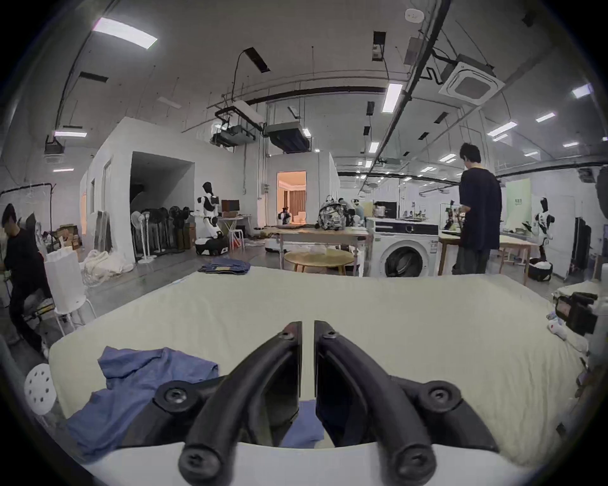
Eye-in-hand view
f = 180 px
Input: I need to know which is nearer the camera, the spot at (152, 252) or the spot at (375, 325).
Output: spot at (375, 325)
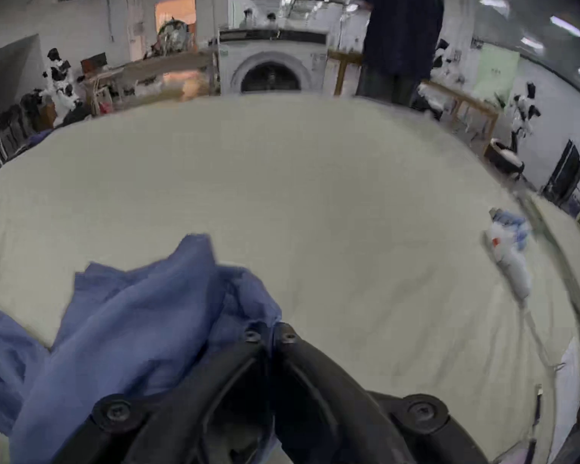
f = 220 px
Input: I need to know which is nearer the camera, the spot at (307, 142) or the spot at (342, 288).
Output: spot at (342, 288)
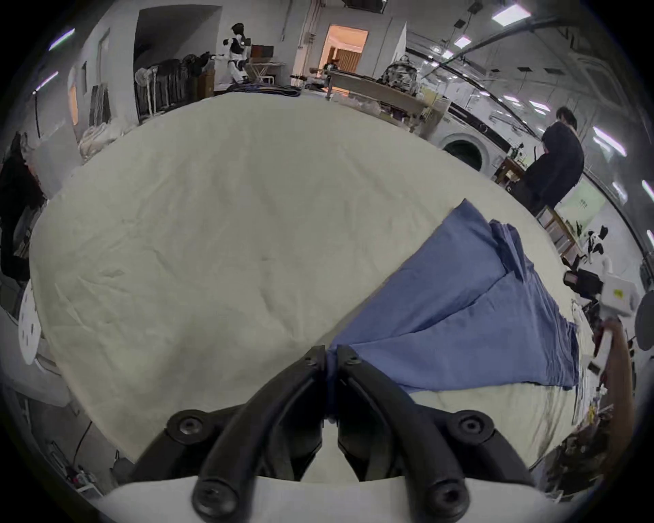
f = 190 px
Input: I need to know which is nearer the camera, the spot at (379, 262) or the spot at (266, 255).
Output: spot at (266, 255)
